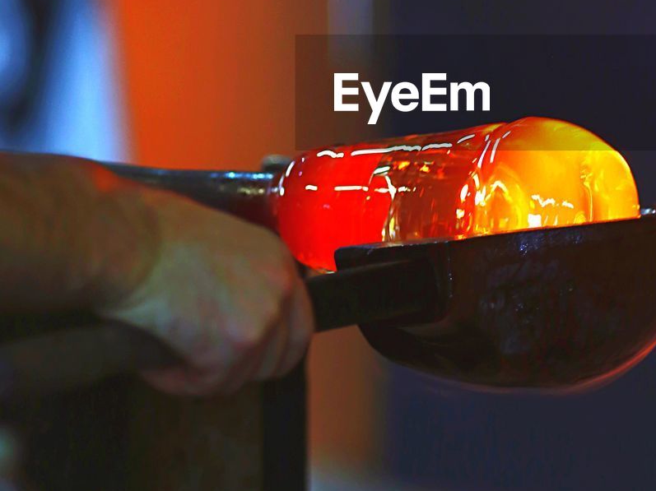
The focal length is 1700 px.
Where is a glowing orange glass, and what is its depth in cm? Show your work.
Pixel: (451, 187)
Opposite edges: (277, 206), (628, 168)
Apparent span = √((628 - 277)² + (206 - 168)²) = 353 px
True span ≈ 16.3 cm
Depth = focal length · true span / apparent span = 1700 · 16.3 / 353 = 78.5 cm
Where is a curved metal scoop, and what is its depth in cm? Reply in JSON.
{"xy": [538, 298], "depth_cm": 71.2}
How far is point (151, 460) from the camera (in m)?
0.75
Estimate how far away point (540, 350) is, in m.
0.72
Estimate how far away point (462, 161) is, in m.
0.78
